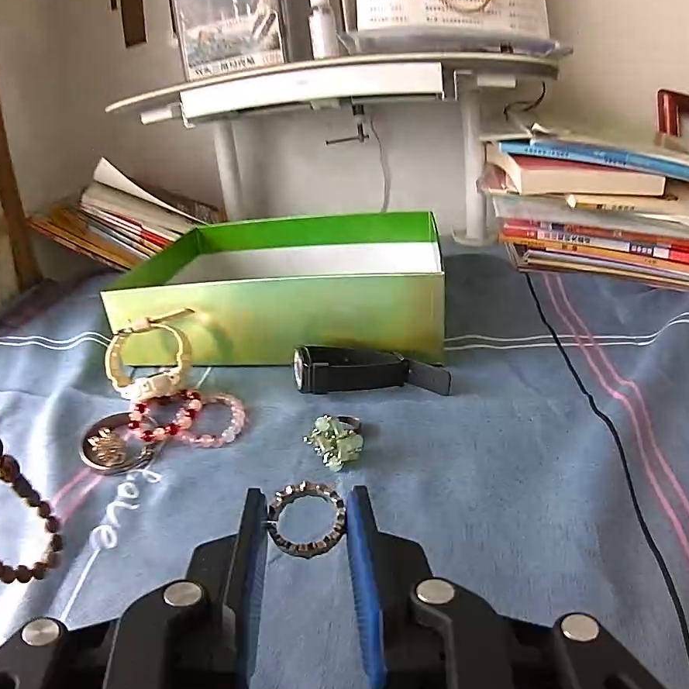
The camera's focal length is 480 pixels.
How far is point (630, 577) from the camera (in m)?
0.172
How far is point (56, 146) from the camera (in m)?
0.650
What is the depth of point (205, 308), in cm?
35.7
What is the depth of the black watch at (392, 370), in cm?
32.5
